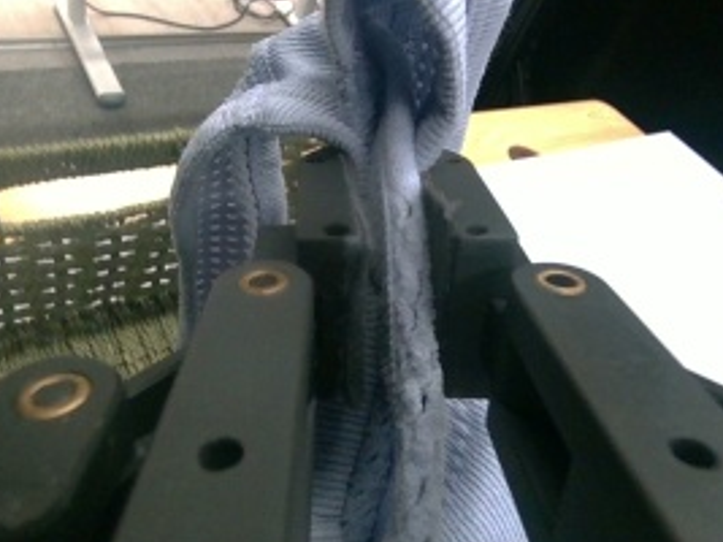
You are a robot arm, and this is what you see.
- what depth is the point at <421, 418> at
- 90 millimetres
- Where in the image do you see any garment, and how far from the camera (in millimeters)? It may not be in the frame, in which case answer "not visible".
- <391, 128>, 104 millimetres
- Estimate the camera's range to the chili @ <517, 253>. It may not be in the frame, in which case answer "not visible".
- not visible
